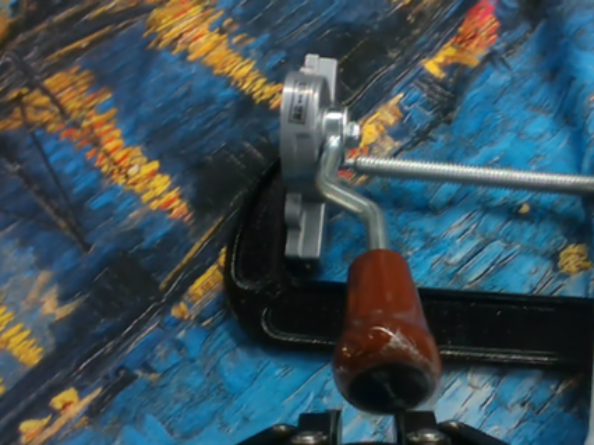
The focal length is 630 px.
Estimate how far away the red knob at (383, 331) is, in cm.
23.0
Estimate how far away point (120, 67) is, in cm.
48.5
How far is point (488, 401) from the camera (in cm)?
38.4
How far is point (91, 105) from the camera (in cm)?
47.1
